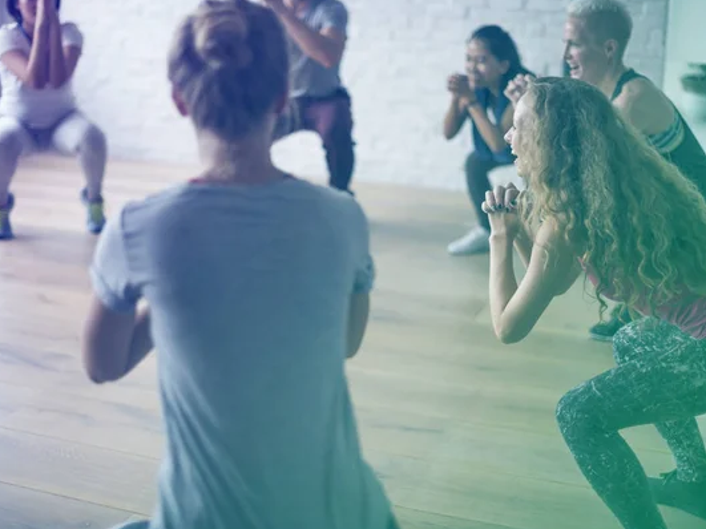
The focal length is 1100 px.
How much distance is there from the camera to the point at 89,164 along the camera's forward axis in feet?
14.0

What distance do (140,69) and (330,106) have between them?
1.68 m

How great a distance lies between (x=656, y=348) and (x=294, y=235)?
110 centimetres

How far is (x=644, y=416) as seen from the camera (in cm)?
196

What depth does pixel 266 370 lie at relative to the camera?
1146 mm

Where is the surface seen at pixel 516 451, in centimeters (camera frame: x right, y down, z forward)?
(38, 44, 258)

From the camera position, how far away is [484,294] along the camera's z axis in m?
3.69

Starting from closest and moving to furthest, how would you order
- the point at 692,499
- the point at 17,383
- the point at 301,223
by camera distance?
the point at 301,223 < the point at 692,499 < the point at 17,383

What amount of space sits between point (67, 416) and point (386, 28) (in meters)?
2.86

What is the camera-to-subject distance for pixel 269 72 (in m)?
1.15

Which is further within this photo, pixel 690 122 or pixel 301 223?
pixel 690 122

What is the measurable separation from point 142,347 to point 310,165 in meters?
4.16

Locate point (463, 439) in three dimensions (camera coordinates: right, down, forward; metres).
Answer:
(0.27, 0.42, 2.64)

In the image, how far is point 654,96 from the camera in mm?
2867

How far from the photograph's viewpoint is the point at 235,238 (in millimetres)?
1121

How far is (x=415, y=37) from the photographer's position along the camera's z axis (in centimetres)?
500

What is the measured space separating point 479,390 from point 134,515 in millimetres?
1042

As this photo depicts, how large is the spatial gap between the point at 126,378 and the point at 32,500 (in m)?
0.72

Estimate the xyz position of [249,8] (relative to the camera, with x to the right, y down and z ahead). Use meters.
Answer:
(-0.11, -0.27, 1.17)

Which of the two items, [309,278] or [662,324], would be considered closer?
[309,278]

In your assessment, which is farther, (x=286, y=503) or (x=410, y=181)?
(x=410, y=181)

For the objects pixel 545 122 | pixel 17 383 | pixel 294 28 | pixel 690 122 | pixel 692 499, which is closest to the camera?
pixel 545 122

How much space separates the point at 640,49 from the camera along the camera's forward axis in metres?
4.64
